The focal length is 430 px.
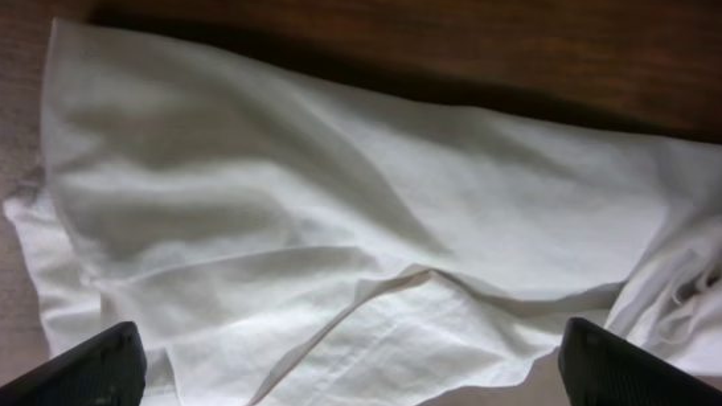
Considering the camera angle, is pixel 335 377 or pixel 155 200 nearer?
pixel 155 200

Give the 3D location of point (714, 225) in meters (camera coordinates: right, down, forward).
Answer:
(0.157, 0.010, 0.191)

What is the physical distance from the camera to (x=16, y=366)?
194mm

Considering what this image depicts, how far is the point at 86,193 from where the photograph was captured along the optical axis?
5.31 inches

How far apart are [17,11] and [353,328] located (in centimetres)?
16.4

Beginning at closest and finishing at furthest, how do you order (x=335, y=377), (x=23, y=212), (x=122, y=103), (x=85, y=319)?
1. (x=122, y=103)
2. (x=23, y=212)
3. (x=85, y=319)
4. (x=335, y=377)

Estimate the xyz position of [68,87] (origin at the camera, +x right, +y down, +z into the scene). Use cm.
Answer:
(-8.8, -3.4, 12.5)

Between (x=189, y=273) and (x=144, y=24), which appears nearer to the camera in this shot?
(x=144, y=24)

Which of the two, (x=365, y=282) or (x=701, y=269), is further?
(x=701, y=269)

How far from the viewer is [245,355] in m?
0.185

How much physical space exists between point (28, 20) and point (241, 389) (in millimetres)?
162

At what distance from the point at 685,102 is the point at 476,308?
122 millimetres

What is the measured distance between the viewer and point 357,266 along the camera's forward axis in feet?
0.561

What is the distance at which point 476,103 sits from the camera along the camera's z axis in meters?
0.163

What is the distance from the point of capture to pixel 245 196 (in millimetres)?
145

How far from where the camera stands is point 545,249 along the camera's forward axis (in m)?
0.183

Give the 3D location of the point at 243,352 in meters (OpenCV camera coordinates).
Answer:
(-0.050, 0.064, 0.184)

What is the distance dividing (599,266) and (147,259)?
7.41 inches

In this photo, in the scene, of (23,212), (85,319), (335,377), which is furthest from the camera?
(335,377)

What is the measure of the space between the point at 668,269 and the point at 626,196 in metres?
0.052

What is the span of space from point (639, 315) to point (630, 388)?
0.170 meters

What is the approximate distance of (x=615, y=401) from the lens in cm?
7.9

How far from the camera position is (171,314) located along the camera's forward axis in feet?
0.516
